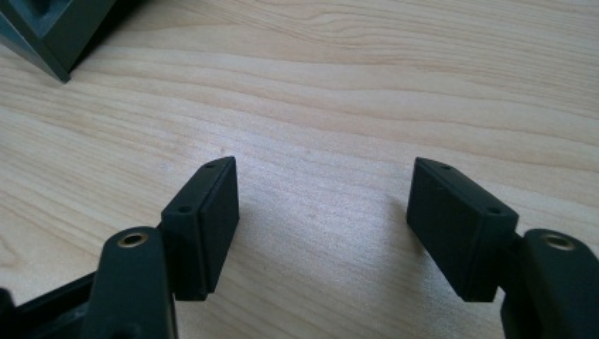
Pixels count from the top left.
Input: How far from the camera would you say the spot at (562, 85) is? I need it in centimetres.
Output: 13.8 cm.
Input: How far from the camera would you say the spot at (181, 256) is? I need it in centimetres.
Output: 6.5 cm.
Input: How far from the camera would you say the spot at (182, 158) is? I need it in centimetres.
Output: 11.9 cm.
